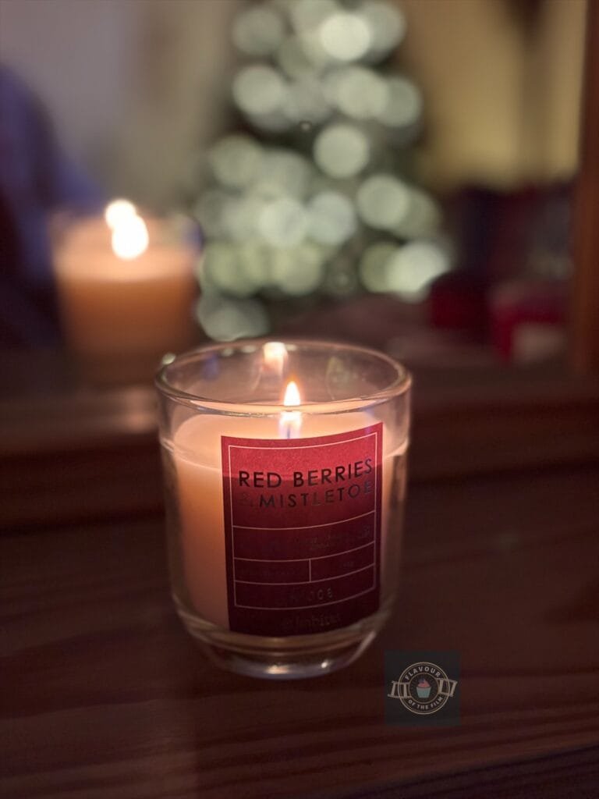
Not the pixel distance, the real one: how far is the red candle label @ [303, 531] from the glass rim @ [278, 406]?
A: 23 millimeters
B: 38 millimeters
B
distance camera the candle flame @ [291, 417]
A: 204 millimeters
B: 764 millimeters
C: 395 millimeters
D: 105 millimeters
C
Need depth of the red candle label from the camera.
A: 710 millimeters
B: 400 millimeters
C: 2244 millimeters
D: 1263 millimeters
B
Pixel [564, 669] is how far from the camera?
A: 418 millimeters
B: 916 millimeters
C: 2007 millimeters
D: 4397 millimeters
A
